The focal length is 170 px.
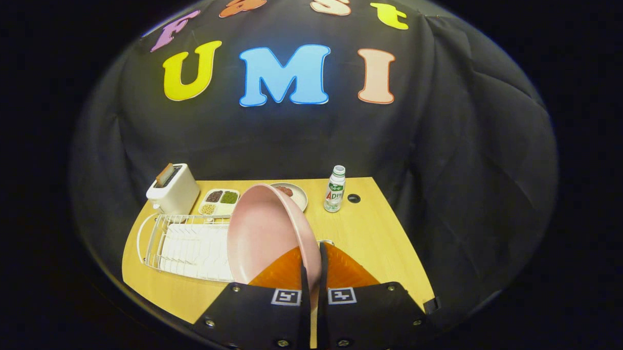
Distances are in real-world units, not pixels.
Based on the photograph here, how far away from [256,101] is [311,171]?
1.383 feet

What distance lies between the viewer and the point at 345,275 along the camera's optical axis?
0.083 m

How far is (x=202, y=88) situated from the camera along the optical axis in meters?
0.454

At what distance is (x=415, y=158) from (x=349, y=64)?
0.589 metres

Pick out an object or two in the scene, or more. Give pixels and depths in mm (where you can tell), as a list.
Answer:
- wooden table [373,243]: 459 mm
- white wire dish rack [188,247]
- white toaster [172,189]: 416 mm
- small bottle [335,189]: 506 mm
- pink plate [262,233]: 207 mm

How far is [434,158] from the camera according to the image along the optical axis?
60.4 centimetres

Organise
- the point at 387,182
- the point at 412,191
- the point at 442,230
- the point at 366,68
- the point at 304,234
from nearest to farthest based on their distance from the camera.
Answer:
the point at 304,234
the point at 366,68
the point at 442,230
the point at 412,191
the point at 387,182

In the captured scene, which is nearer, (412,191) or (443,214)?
(443,214)

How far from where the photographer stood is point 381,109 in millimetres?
601

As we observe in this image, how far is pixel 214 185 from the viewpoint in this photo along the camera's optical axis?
2.178ft

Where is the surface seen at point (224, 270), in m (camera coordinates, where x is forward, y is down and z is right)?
(0.341, 0.295, -0.240)

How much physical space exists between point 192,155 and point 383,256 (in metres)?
0.874

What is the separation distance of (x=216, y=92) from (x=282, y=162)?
0.443 m

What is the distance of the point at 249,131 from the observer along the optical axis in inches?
23.84

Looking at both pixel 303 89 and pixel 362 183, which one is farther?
pixel 362 183

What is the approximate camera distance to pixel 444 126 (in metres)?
0.516

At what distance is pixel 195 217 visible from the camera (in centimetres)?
49.0

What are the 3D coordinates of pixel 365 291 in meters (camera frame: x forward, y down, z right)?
(0.061, 0.067, 0.027)
